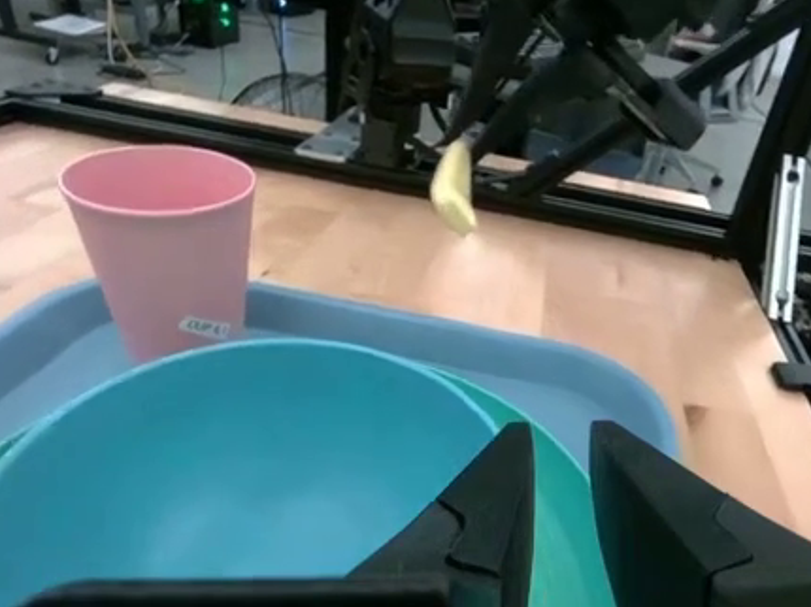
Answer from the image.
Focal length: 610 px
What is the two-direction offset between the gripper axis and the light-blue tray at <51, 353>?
It's 253 millimetres left and 66 millimetres down in the gripper's frame.
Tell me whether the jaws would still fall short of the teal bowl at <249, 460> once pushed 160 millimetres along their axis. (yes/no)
no
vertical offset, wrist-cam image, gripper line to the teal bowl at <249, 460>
A correction of 67 millimetres down.
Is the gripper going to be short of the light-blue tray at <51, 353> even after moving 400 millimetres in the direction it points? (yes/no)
no
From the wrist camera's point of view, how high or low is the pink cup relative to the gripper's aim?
The pink cup is 15 millimetres up.
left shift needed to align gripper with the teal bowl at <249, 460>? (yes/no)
yes
